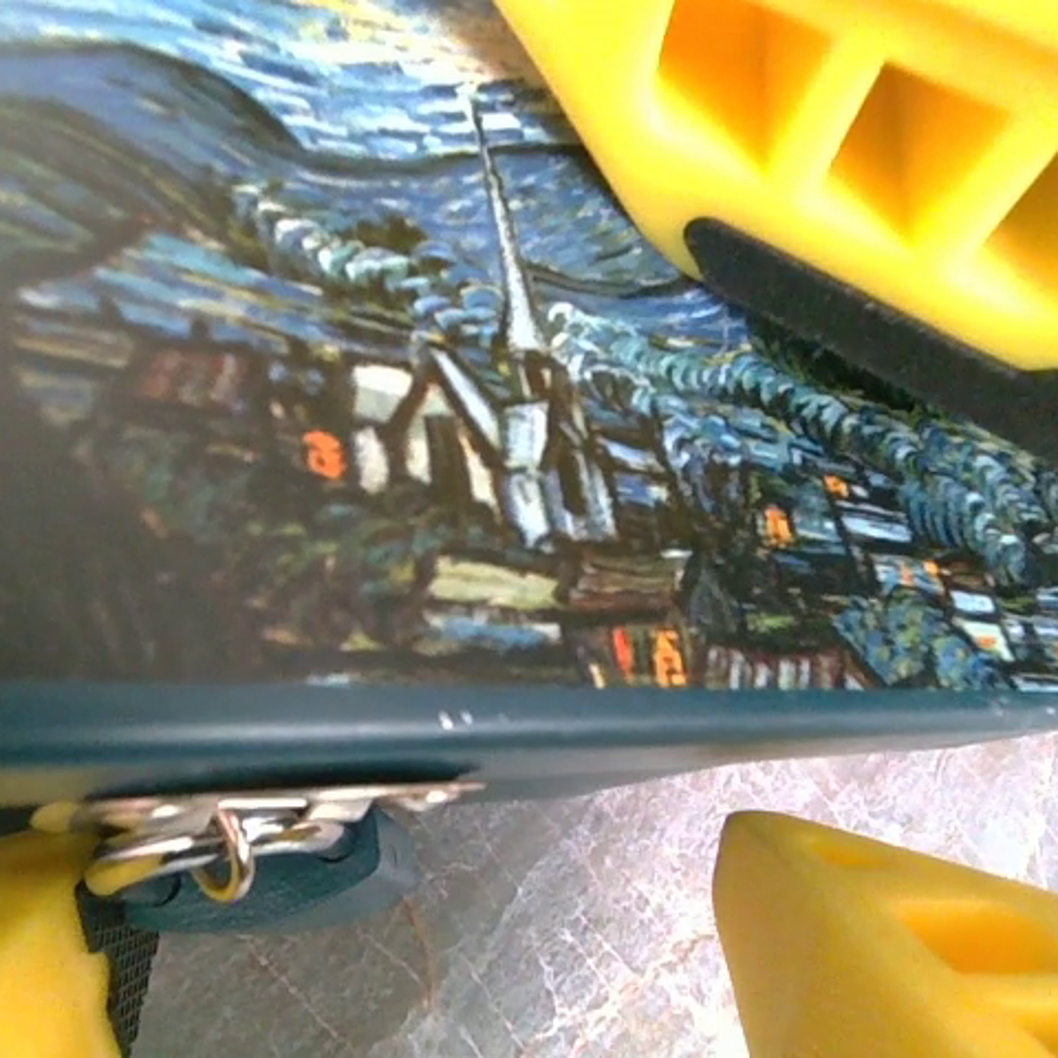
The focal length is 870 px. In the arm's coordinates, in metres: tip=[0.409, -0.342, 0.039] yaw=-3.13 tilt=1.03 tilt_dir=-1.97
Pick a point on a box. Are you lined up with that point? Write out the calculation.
Box: pixel (391, 441)
Spot straight below the gripper: (434, 852)
Offset right in the image ≈ -0.034 m
Offset up in the image ≈ 0.014 m
Image right, in the arm's axes = (cos(yaw), sin(yaw)) = (cos(-3.13), sin(-3.13)) = (-1.000, -0.012)
Image up, in the arm's axes = (-sin(yaw), cos(yaw)) = (0.012, -1.000)
Move = offset right × image right + offset up × image up = -0.034 × (-1.000, -0.012) + 0.014 × (0.012, -1.000) = (0.034, -0.014) m
New position = tip + move = (0.409, -0.342) + (0.034, -0.014) = (0.443, -0.356) m
Distance to move = √(0.034² + (-0.014)²) = 0.037 m
Lined up (within 0.02 m)? 0.037 ≥ 0.02, so no
